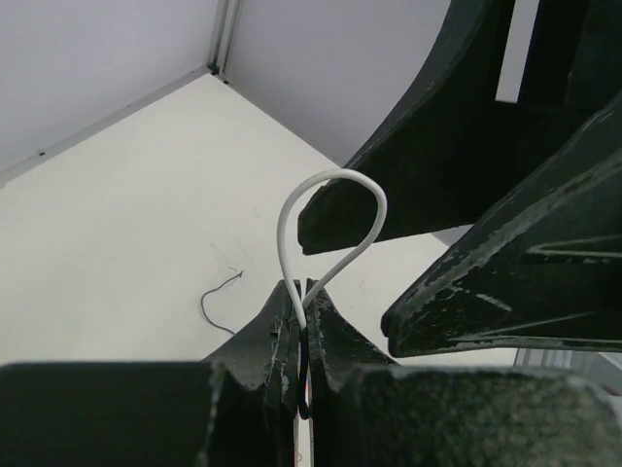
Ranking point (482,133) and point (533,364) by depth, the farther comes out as point (533,364).
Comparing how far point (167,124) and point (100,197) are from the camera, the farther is point (167,124).
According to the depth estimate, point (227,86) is 776 millimeters from the camera.
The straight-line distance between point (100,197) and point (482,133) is 540 millimeters.
